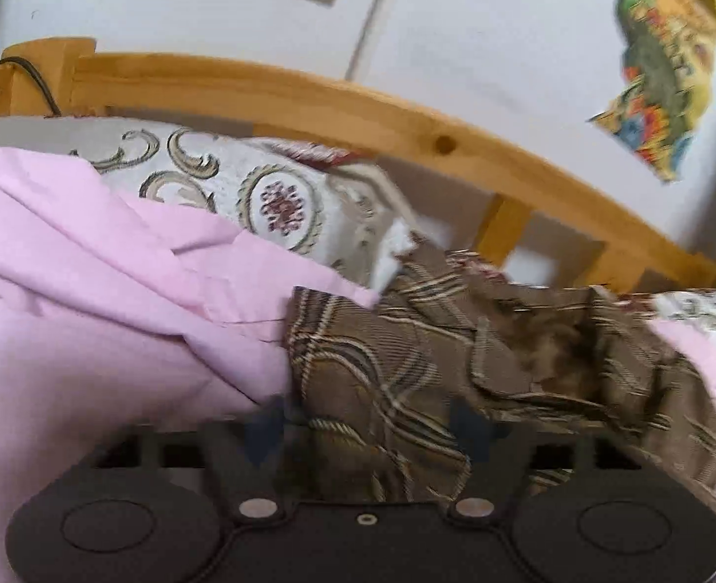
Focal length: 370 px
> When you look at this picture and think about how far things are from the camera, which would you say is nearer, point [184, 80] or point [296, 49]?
Point [184, 80], by the look of it.
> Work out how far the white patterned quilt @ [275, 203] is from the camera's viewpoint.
Depth: 24.2 cm.
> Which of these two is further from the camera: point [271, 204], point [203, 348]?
point [271, 204]
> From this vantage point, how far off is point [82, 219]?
Approximately 11.4 cm.
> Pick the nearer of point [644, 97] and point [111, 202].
Should be point [111, 202].
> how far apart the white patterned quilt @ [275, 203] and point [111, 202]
roughly 12.4 cm
